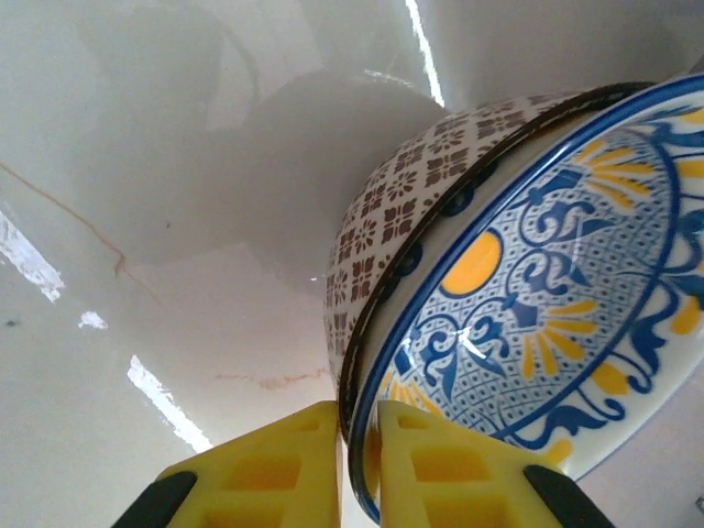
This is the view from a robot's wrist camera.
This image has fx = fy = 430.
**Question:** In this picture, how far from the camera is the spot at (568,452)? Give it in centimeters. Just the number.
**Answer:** 14.5

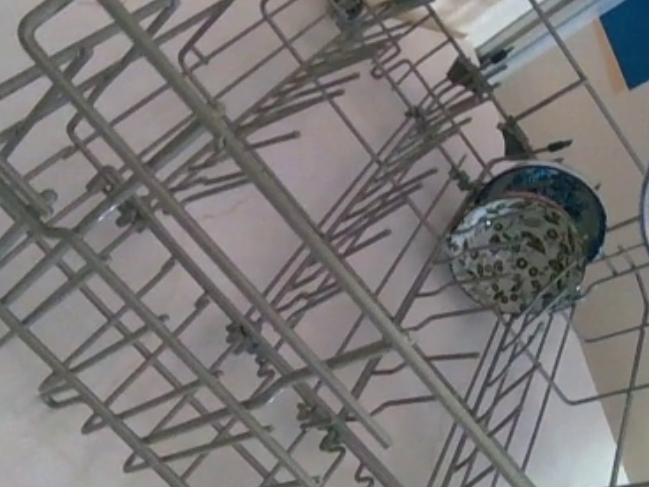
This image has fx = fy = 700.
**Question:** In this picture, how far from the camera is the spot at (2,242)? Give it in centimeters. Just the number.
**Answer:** 26.4

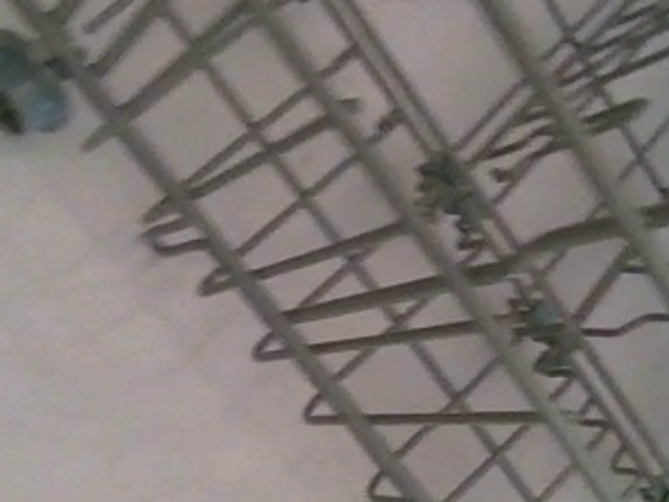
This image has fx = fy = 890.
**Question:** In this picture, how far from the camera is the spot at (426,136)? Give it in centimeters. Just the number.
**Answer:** 39.2

